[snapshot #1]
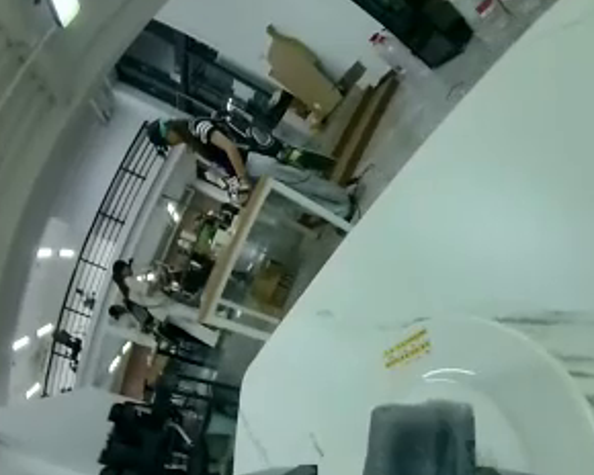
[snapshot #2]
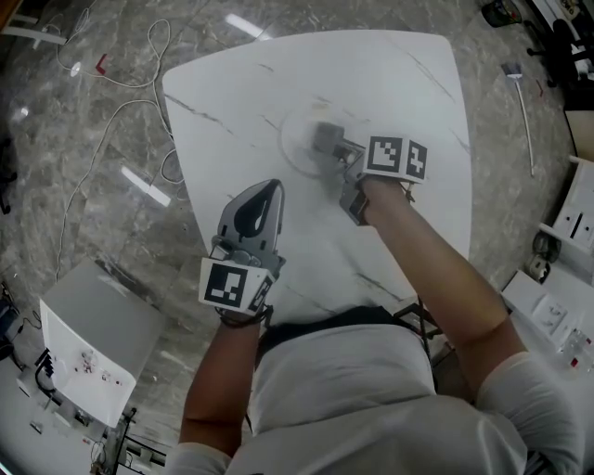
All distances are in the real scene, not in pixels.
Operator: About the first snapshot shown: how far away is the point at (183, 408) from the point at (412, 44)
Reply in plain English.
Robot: Taking depth into account, the point at (412, 44) and the point at (183, 408) are 433 cm apart.
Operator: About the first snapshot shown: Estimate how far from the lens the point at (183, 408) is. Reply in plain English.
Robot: The estimated depth of the point at (183, 408) from the camera is 321 cm.
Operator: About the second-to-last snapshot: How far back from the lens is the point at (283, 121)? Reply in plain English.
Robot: The range from the camera to the point at (283, 121) is 512 cm.
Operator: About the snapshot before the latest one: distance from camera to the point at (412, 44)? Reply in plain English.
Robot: Seen from the camera, the point at (412, 44) lies at a depth of 259 cm.
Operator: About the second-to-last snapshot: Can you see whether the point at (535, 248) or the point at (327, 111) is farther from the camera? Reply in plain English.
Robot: Depth comparison of the point at (535, 248) and the point at (327, 111): the farther is the point at (327, 111).
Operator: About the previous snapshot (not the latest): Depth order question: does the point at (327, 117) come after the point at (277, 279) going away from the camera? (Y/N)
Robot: Y
